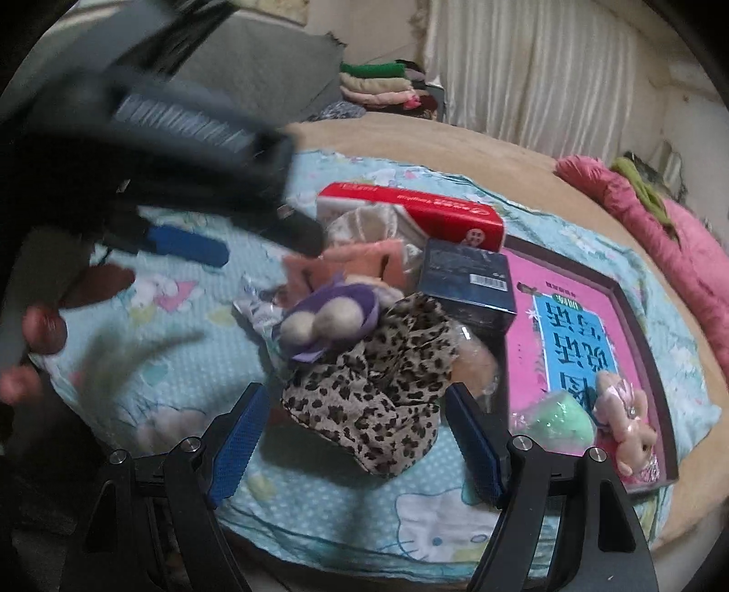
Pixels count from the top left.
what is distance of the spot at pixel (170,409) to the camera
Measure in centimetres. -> ~16.5 centimetres.
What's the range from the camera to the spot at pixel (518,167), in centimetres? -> ~80.6 centimetres.
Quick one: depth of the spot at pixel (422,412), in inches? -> ~5.6 inches.
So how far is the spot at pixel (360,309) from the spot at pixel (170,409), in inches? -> ~6.3 inches.
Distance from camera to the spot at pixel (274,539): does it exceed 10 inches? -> No.
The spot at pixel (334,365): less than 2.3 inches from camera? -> No.
